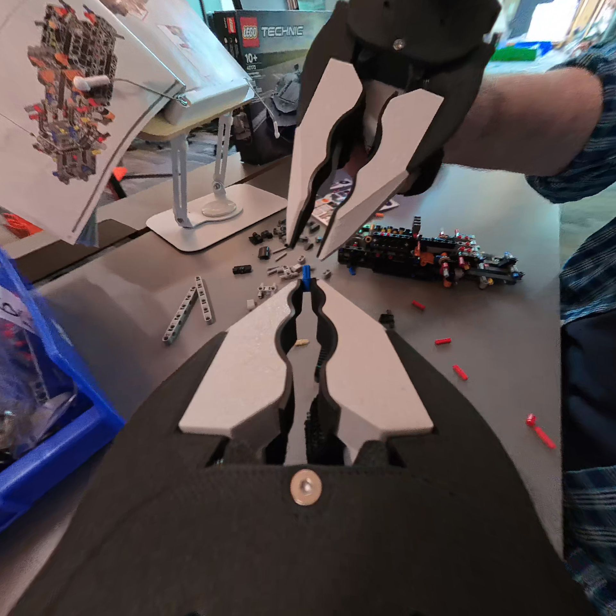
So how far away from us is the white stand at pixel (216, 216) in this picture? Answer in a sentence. The estimated depth of the white stand at pixel (216, 216) from the camera is 45.8 centimeters.
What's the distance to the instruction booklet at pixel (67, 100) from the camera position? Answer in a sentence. Along the camera's viewing axis, the instruction booklet at pixel (67, 100) is 22.6 centimeters out.
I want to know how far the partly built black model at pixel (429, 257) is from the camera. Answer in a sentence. In this image, the depth of the partly built black model at pixel (429, 257) is roughly 33.3 centimeters.
